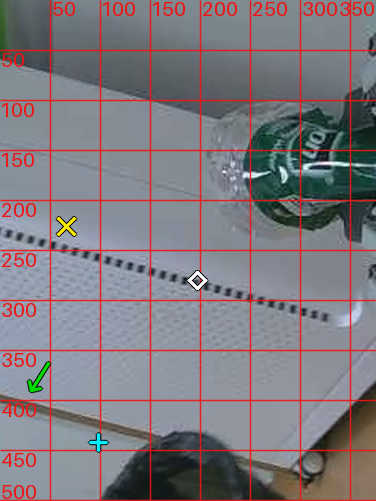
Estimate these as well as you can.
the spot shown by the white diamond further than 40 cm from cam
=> Yes.
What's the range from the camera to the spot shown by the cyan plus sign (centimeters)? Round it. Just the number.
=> 127
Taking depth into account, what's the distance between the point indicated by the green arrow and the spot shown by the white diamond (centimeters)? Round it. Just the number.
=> 51
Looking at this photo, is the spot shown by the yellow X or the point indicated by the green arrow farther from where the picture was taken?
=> point indicated by the green arrow
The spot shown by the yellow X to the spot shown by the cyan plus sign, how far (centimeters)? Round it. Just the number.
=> 64
